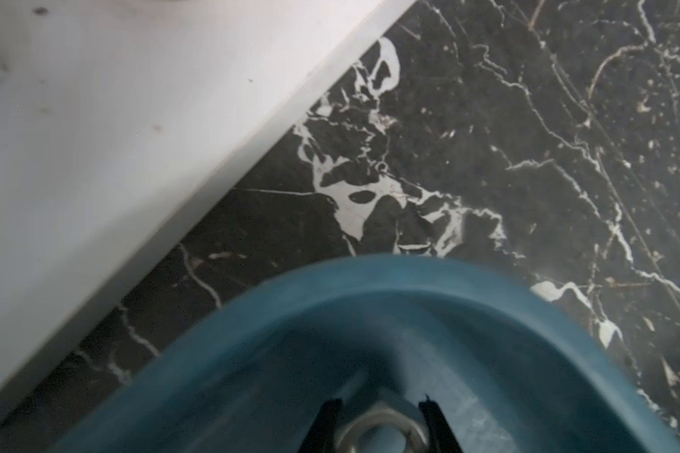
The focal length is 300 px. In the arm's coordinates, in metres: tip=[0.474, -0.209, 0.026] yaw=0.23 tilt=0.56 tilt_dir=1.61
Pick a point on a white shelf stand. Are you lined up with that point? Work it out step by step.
White shelf stand: at (104, 149)
Where the gripper would land: (383, 415)
Gap right in the picture: about -0.086 m
Gap up in the picture: about 0.079 m
Picture right, in the arm's axes = (cos(yaw), sin(yaw)) = (cos(0.23), sin(0.23)) = (0.974, 0.228)
Picture up, in the arm's axes = (-sin(yaw), cos(yaw)) = (-0.228, 0.974)
Move = gap right * picture right + gap up * picture up = -0.086 * (0.974, 0.228) + 0.079 * (-0.228, 0.974) = (-0.102, 0.057) m
Target = tip + move = (0.474, -0.209) + (-0.102, 0.057) = (0.372, -0.152) m
Length of the move = sqrt((-0.102)^2 + 0.057^2) = 0.117 m
Lined up (within 0.02 m)? 0.117 >= 0.02, so no
